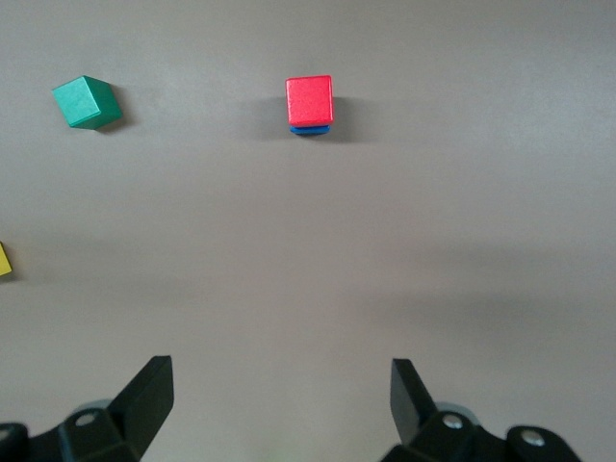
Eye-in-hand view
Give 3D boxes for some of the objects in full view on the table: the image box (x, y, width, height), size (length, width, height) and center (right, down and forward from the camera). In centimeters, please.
1. green cube: [52, 76, 70, 54], [5.7, 5.5, 5.2], [-28.0, -16.4, 48.6] cm

